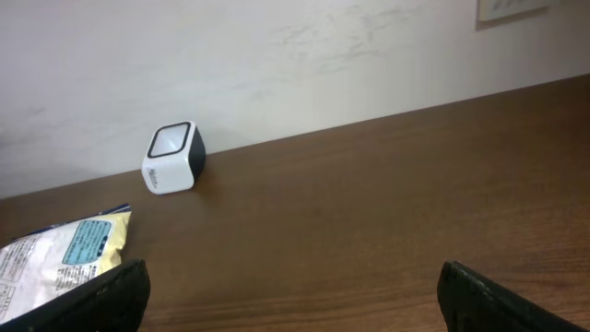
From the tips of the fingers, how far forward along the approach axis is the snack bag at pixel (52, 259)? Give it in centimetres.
17.9 centimeters from the fingertips.

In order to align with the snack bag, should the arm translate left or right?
I'd say left.

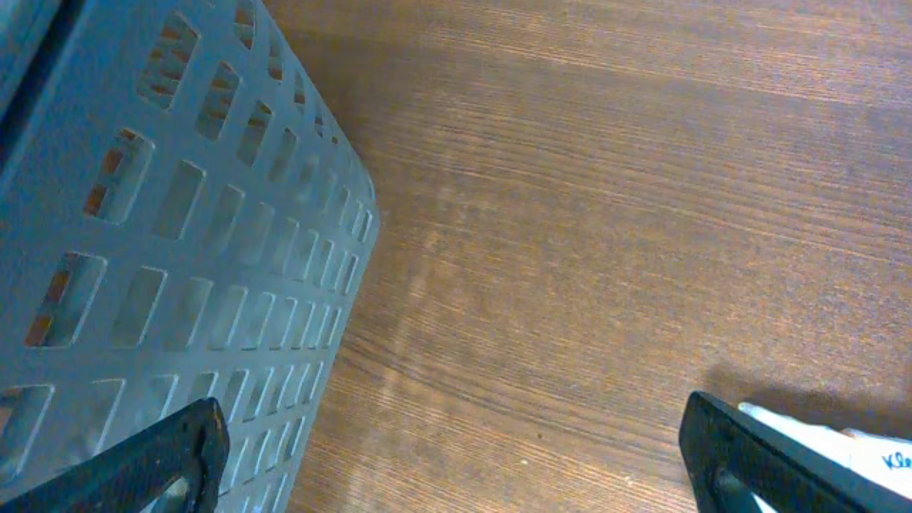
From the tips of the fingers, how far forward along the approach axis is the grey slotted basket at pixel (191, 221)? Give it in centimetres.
7.8 centimeters from the fingertips.

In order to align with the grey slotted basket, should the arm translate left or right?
I'd say left.

